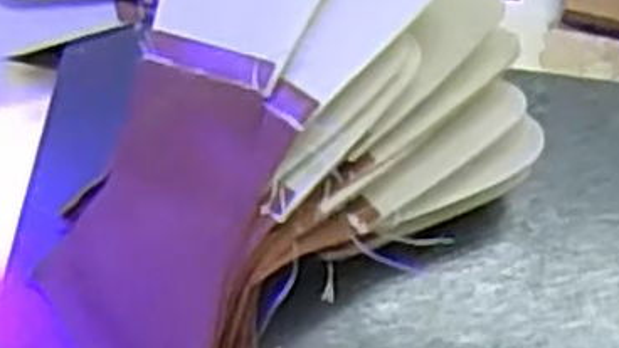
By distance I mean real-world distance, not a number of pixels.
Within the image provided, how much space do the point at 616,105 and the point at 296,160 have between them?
13.3 cm

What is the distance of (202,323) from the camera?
0.33 m

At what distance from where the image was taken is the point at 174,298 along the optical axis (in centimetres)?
34.1

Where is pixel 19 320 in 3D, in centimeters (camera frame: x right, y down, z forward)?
(-9.2, 4.7, 37.4)

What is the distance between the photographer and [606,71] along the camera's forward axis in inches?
17.01

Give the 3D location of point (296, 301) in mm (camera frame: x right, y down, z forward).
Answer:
(-4, 41, 375)

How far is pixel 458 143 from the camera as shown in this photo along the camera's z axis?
1.149 ft

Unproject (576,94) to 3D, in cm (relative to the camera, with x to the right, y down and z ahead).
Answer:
(9.1, -2.7, 40.5)

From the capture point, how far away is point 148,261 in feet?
1.14

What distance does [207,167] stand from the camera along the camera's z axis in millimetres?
333

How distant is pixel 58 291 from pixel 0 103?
98 mm

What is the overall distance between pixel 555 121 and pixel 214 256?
0.14 m

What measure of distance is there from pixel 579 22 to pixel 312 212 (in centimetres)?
15.6

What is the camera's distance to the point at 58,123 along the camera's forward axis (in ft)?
1.32

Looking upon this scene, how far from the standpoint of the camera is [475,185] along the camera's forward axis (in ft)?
1.16

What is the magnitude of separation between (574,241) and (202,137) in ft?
0.43

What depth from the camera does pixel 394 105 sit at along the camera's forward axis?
336mm
